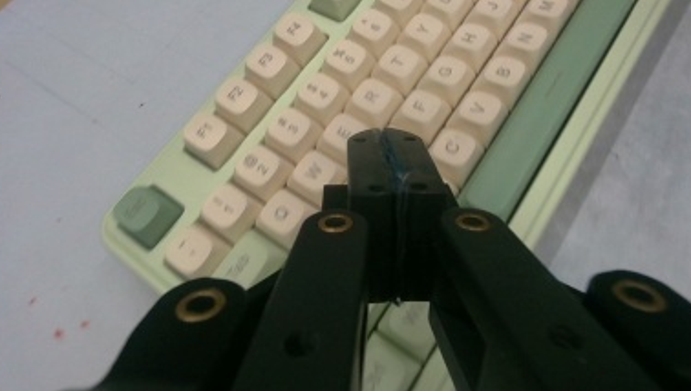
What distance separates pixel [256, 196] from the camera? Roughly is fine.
15 cm
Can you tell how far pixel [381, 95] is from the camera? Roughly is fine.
15 cm
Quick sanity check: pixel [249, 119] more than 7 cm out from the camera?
Yes
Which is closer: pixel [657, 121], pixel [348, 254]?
Pixel [348, 254]
